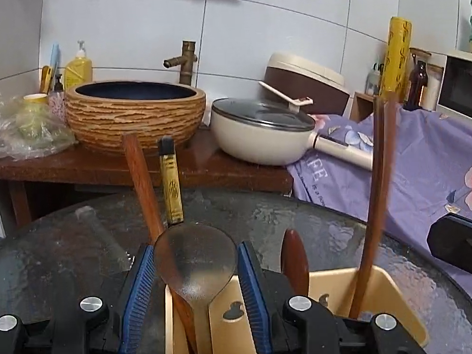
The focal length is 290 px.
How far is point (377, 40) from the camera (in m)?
1.02
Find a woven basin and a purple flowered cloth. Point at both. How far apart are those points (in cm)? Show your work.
Woven basin: pixel (101, 110), depth ≈ 60.5 cm
Purple flowered cloth: pixel (447, 168), depth ≈ 61.8 cm
Offset across the image ≈ 94.8 cm
Depth offset = 61.8 - 60.5 = 1.3 cm
Total distance = √(offset across the image² + depth offset²) = √(94.8² + 1.3²) = 94.8 cm
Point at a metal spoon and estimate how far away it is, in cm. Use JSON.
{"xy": [196, 258], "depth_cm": 11.8}
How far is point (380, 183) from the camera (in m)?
0.15
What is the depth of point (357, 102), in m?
1.11
